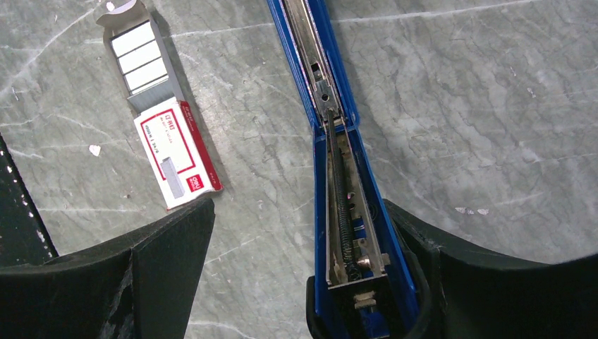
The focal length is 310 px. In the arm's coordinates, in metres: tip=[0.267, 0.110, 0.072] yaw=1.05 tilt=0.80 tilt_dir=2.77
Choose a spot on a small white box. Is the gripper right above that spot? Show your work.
Small white box: at (176, 151)
Going straight down, the gripper lands at: (310, 187)
Offset right in the picture ≈ -0.090 m
Offset up in the picture ≈ 0.026 m
Picture right, in the arm's axes = (cos(yaw), sin(yaw)) = (cos(1.05), sin(1.05)) = (0.498, 0.867)
Picture up, in the arm's axes = (-sin(yaw), cos(yaw)) = (-0.867, 0.498)
Move = offset right × picture right + offset up × picture up = -0.090 × (0.498, 0.867) + 0.026 × (-0.867, 0.498) = (-0.067, -0.065) m
New position = tip + move = (0.267, 0.110) + (-0.067, -0.065) = (0.200, 0.045) m
Distance to move = √((-0.067)² + (-0.065)²) = 0.093 m
Lined up (within 0.02 m)? 0.093 ≥ 0.02, so no
